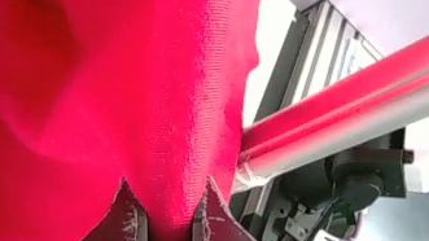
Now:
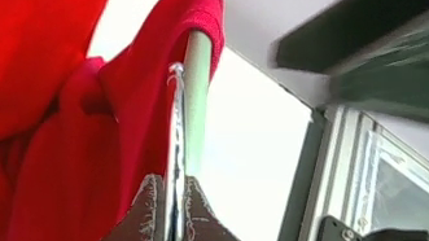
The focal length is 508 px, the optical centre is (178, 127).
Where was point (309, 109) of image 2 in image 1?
[294, 7]
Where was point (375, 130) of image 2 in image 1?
[356, 38]
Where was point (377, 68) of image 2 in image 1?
out of view
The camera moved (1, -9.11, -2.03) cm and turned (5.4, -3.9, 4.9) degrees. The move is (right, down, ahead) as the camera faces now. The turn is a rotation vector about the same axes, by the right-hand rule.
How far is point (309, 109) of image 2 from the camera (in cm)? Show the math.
Same point in image 1: (294, 7)
Lens distortion: small
Without the rotation = (294, 7) rotated by (-5.4, 3.9, -4.9) degrees = (320, 44)
Disparity in y = 44 − 109 = -65 px
Pixels from centre = 44 − 127 = -83 px
Depth = (focal length × move down − pixels from centre × move ahead) / disparity = (508 × (-9.11) − (-83) × (-2.03)) / (-65) = (-4627.88 − 168.49) / (-65) = -4796.37 / (-65) = 73.8 cm
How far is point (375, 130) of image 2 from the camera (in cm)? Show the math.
Same point in image 1: (356, 38)
Lens distortion: small
Without the rotation = (356, 38) rotated by (-5.4, 3.9, -4.9) degrees = (387, 69)
Disparity in y = 69 − 130 = -61 px
Pixels from centre = 69 − 127 = -58 px
Depth = (focal length × move down − pixels from centre × move ahead) / disparity = (508 × (-9.11) − (-58) × (-2.03)) / (-61) = (-4627.88 − 117.74) / (-61) = -4745.62 / (-61) = 77.8 cm
